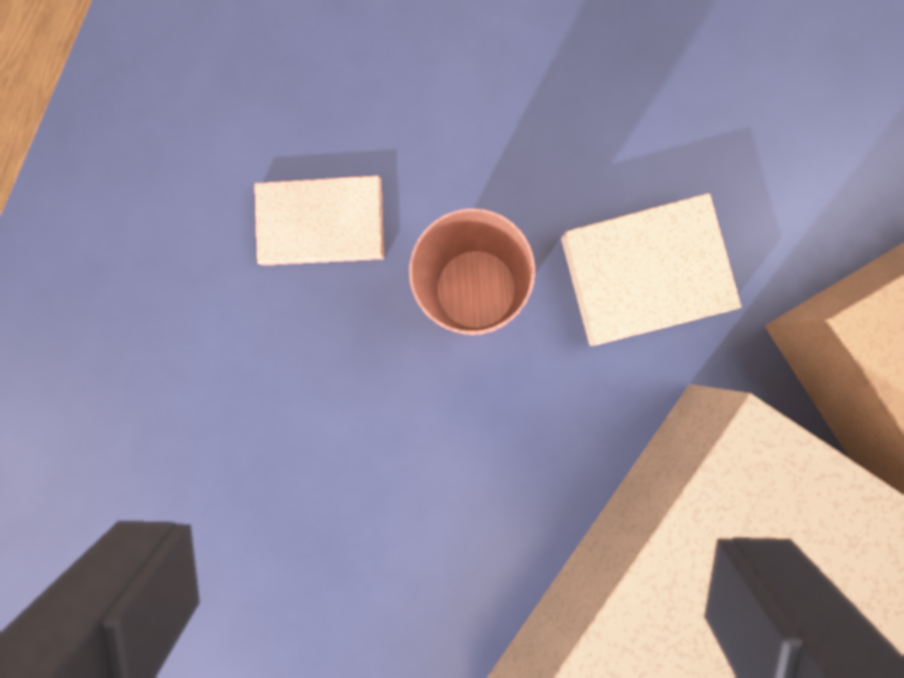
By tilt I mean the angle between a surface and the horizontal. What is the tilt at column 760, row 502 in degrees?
0°
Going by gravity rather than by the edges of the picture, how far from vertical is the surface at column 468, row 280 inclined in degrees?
90°
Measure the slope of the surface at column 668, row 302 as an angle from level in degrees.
0°
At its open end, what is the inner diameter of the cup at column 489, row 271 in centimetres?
6.0 cm
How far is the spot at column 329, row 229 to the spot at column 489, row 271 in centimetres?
10.5 cm
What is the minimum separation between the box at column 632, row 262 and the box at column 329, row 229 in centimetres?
11.4 cm
